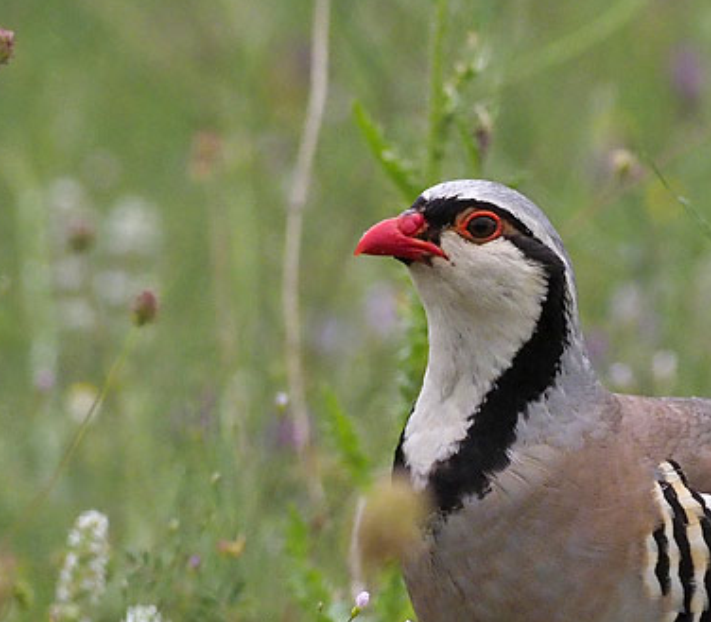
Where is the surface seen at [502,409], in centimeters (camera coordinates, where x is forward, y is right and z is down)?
(792, 27, 18)

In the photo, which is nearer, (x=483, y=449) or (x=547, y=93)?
(x=483, y=449)

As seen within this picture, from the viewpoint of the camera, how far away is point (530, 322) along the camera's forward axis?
8010mm

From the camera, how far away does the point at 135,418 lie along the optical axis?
36.0 ft

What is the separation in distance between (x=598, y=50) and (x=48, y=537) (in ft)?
30.2

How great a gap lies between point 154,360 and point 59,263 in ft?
5.27

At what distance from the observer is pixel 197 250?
16.0 m

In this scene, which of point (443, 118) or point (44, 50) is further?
point (44, 50)

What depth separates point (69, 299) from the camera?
576 inches

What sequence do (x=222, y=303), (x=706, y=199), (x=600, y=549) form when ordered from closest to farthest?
(x=600, y=549) < (x=222, y=303) < (x=706, y=199)

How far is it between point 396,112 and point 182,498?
580 centimetres

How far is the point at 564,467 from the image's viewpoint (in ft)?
25.4

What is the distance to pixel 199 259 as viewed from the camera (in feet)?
52.0

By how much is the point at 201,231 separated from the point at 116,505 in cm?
462

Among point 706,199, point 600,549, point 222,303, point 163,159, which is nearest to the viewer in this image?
point 600,549

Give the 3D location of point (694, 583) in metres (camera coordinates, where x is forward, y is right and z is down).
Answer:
(7.59, 0.61, 0.49)

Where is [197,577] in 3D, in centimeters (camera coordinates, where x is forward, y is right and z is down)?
(919, -34, 58)

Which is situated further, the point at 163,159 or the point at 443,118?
the point at 163,159

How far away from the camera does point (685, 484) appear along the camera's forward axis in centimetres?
787

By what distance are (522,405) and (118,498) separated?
3932mm

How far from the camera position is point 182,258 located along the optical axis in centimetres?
1590

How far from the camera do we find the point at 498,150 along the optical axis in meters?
14.4

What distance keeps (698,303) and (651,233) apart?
0.68m
